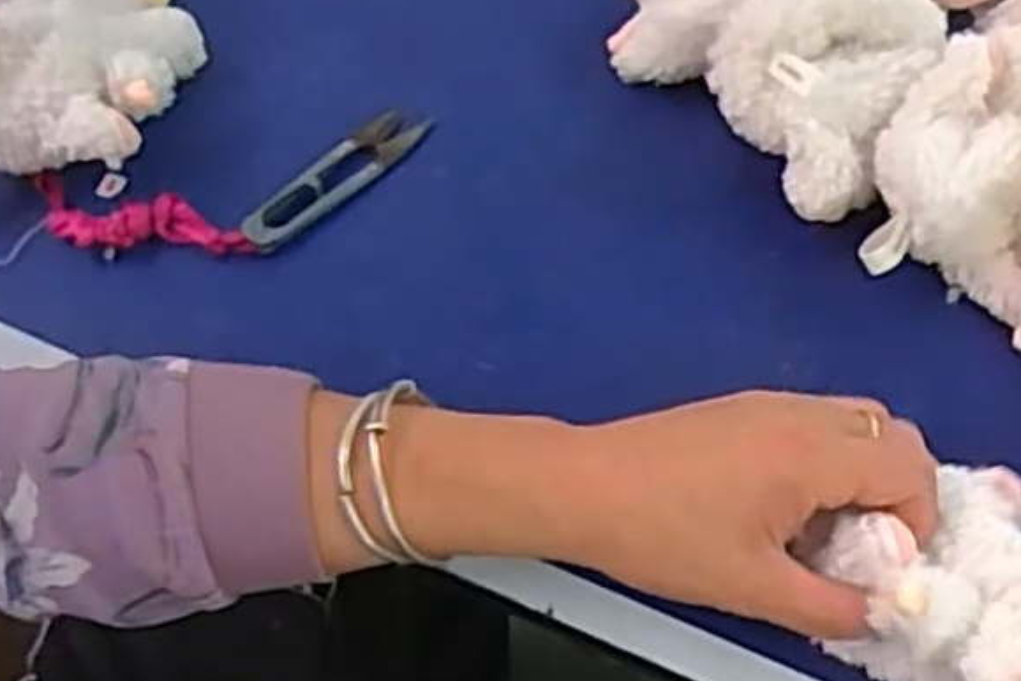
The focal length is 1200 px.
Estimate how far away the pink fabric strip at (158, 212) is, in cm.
52.4
